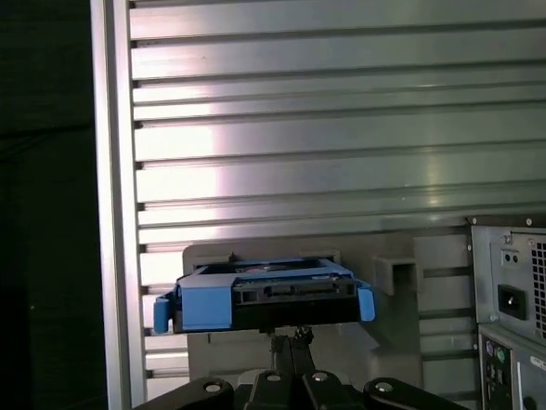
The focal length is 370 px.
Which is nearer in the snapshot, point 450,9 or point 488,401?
point 488,401

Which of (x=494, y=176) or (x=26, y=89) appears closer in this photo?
(x=494, y=176)

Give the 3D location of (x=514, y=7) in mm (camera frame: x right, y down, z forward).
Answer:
(238, -194, 363)

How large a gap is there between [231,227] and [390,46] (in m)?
0.234

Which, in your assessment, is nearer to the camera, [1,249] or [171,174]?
[171,174]

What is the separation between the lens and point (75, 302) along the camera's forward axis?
112.5 centimetres

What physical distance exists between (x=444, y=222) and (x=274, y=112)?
0.195 m

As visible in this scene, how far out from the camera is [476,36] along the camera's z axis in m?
0.361

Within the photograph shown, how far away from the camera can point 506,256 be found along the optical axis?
0.319 meters

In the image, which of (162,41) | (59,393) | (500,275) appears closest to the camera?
(500,275)

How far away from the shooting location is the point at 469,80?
360 millimetres

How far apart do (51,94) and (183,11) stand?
1.024 metres

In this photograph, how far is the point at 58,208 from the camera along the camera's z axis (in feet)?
3.726

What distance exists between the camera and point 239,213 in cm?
35.1

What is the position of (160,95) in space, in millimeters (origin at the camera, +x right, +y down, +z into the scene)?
(-109, -106, 353)

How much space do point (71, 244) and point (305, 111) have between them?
3.419 ft

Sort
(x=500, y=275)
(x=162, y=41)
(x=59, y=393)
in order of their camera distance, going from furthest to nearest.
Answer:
(x=59, y=393), (x=162, y=41), (x=500, y=275)

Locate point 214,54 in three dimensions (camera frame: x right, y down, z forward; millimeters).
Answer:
(-57, -146, 355)

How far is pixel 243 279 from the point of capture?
22.0 cm

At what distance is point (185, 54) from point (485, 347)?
1.282ft

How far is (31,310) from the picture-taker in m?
1.123

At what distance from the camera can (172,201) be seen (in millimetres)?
350

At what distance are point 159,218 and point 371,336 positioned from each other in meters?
0.230
